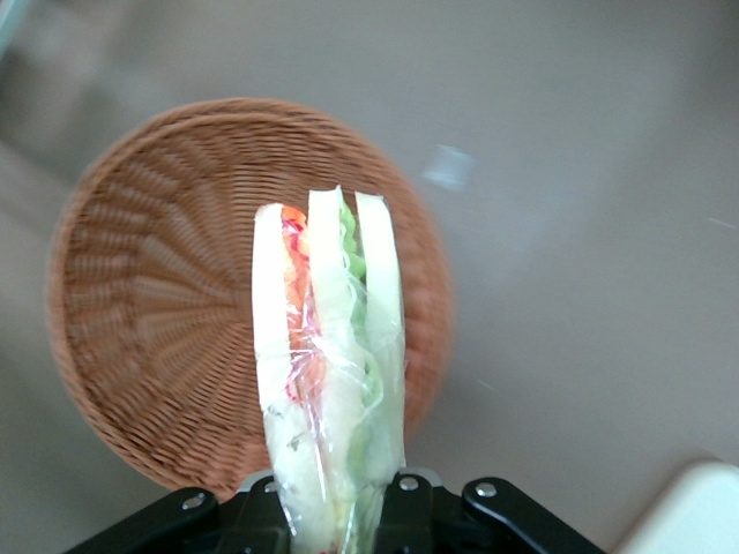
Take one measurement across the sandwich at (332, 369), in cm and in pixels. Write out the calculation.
Physical size ≈ 4.0 cm
Edges: (256, 373), (404, 367)
Size in the image = √((404 − 256)² + (373 − 367)²) = 148 px
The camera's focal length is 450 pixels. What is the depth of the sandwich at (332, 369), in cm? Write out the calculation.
Depth = focal length × physical size ÷ size in the image = 450 × 4.0 ÷ 148 = 12.2 cm
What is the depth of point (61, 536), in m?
0.399
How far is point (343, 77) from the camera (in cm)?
35.2
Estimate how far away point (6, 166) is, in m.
0.374
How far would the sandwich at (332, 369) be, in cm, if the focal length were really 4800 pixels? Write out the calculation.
Depth = focal length × physical size ÷ size in the image = 4800 × 4.0 ÷ 148 = 129.7 cm
